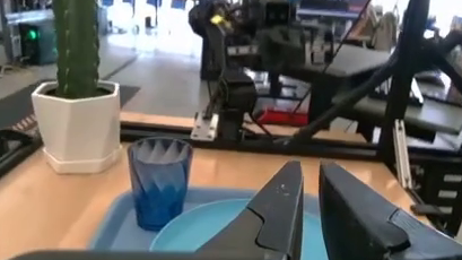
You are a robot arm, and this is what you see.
Operator: Need the left-right offset of the cup wrt the fingertips.
Robot: 6.5 inches left.
Operator: Estimate depth: the cup.
Robot: 18.4 inches.
